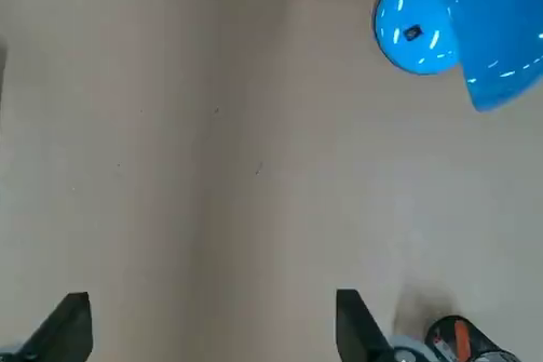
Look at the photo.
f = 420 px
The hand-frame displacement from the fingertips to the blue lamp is 0.171 m right, 0.120 m up and 0.116 m forward.
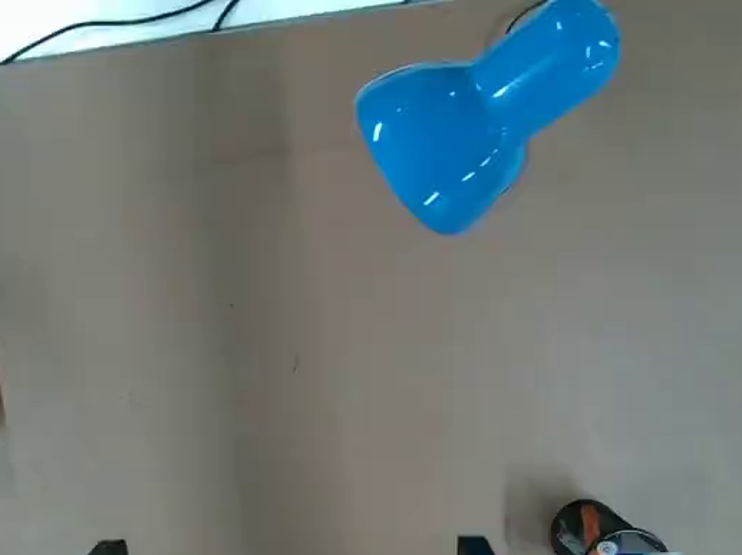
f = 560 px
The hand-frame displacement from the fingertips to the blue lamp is 0.074 m right, 0.157 m up and 0.167 m forward.
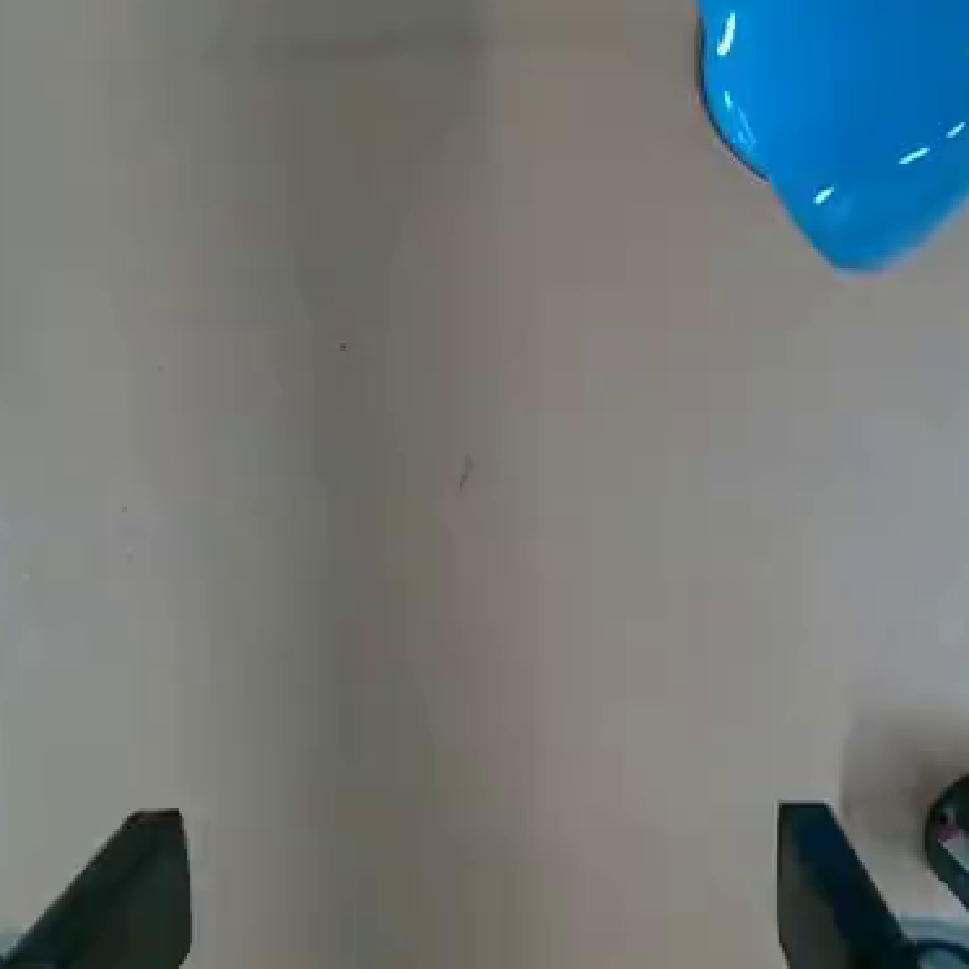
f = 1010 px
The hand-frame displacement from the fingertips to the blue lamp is 0.090 m right, 0.148 m up and 0.103 m forward.
